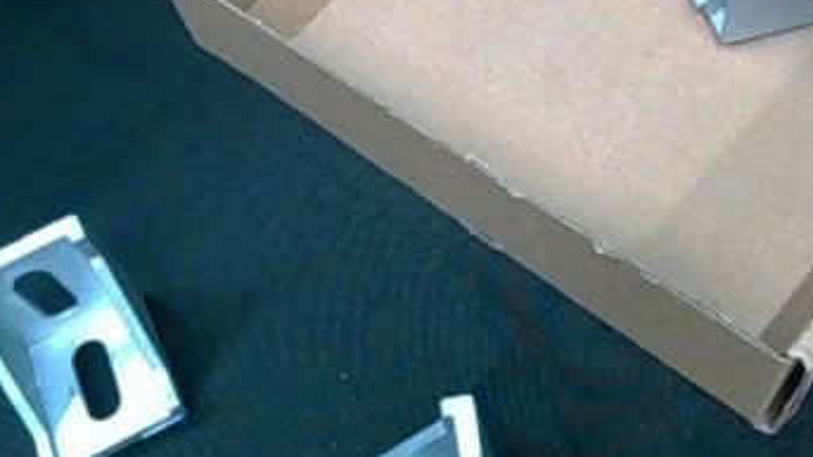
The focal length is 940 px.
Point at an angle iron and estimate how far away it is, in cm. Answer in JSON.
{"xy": [69, 346], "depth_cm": 23.1}
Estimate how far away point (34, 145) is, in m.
0.279
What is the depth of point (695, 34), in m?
0.264
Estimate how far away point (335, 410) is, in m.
0.222
